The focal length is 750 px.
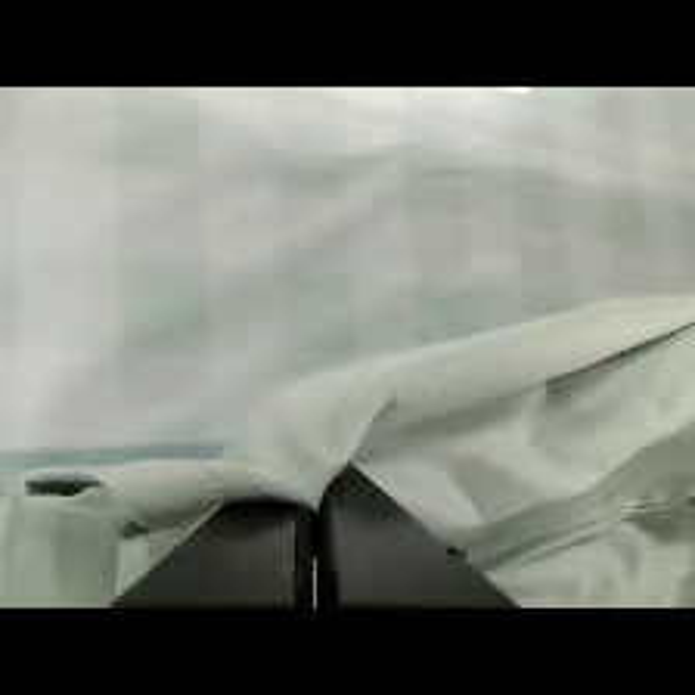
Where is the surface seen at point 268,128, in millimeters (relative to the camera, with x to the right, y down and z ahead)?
(-26, -109, 353)

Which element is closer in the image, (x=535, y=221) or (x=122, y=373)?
(x=122, y=373)

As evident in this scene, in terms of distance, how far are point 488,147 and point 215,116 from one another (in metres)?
0.165

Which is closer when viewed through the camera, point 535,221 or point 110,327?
point 110,327

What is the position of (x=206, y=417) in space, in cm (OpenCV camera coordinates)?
(-4.9, 2.4, 30.9)

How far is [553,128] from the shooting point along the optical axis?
17.96 inches

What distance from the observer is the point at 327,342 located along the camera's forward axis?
1.131 ft

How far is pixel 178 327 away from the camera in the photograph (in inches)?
12.24

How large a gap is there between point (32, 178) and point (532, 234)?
0.881ft

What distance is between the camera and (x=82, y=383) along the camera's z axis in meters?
0.287

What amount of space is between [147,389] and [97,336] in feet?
0.093

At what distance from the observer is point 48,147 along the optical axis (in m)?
0.299

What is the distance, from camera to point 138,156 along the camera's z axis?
317 millimetres

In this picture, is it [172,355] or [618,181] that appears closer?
[172,355]

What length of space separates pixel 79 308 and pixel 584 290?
0.954 feet

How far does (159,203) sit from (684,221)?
368 millimetres

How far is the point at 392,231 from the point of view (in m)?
0.376

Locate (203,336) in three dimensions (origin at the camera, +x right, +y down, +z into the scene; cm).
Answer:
(-5.1, -1.0, 31.5)

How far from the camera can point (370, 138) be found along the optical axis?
1.255ft

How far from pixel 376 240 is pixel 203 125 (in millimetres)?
99

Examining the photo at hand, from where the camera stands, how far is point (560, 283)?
16.92 inches
